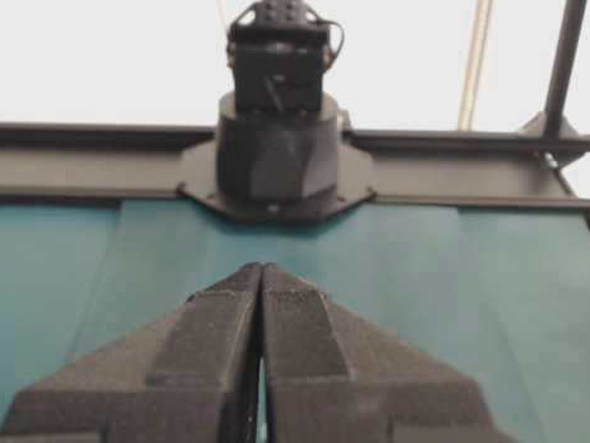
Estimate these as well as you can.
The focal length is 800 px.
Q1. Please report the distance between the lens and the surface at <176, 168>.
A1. Roughly 82.0 cm

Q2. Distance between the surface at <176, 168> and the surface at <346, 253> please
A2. Roughly 22.8 cm

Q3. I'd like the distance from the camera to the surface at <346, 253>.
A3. Roughly 68.7 cm

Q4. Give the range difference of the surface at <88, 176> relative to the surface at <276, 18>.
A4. Roughly 14.2 cm

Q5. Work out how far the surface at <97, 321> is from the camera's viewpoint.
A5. Roughly 59.2 cm

